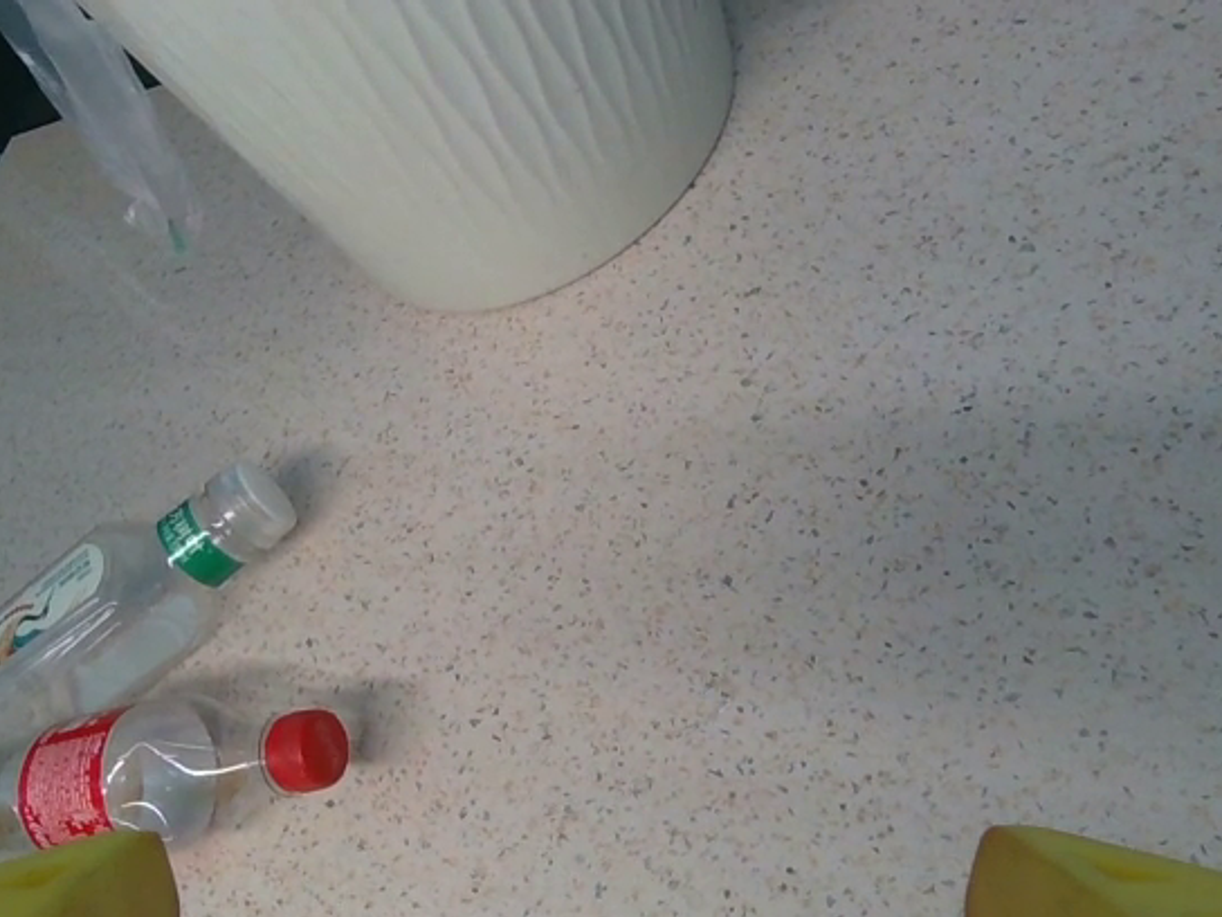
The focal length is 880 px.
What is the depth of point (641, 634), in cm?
32.4
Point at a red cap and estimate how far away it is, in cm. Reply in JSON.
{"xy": [306, 747], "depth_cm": 31.9}
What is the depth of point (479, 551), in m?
0.37
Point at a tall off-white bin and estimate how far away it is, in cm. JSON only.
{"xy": [479, 147], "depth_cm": 32.7}
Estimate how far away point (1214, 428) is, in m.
0.27
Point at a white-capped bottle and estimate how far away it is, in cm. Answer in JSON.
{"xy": [86, 639], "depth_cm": 38.5}
